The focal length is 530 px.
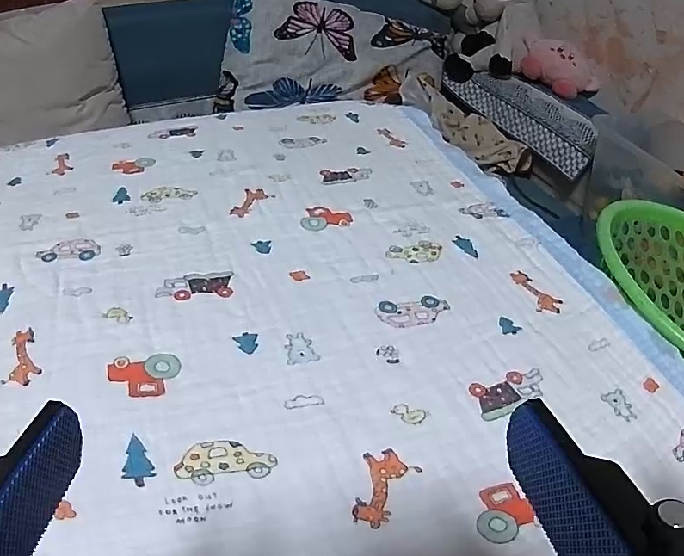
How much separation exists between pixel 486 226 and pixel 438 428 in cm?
23.1

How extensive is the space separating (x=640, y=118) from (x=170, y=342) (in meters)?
1.170

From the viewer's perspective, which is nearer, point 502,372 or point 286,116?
point 502,372

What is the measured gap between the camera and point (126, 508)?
0.755 ft

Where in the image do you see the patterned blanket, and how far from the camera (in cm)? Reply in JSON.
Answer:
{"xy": [206, 326], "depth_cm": 33.8}

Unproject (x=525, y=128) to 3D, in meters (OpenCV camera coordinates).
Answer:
(0.458, -0.361, 1.219)

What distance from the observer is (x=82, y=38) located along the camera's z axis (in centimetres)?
100.6

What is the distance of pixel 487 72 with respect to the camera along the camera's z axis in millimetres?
1341

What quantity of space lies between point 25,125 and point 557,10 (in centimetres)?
140.6

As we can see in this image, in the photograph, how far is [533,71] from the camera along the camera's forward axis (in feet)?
4.109

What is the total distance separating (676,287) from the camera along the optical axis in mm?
554

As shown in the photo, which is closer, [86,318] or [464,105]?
[86,318]

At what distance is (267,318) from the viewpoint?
352mm

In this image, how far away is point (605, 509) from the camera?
2.78 inches

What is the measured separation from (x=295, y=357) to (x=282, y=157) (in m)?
0.283

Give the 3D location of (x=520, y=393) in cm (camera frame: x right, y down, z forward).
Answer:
(11.3, 7.3, 31.7)

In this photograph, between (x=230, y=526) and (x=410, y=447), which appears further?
(x=410, y=447)

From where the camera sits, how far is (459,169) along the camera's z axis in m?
0.558
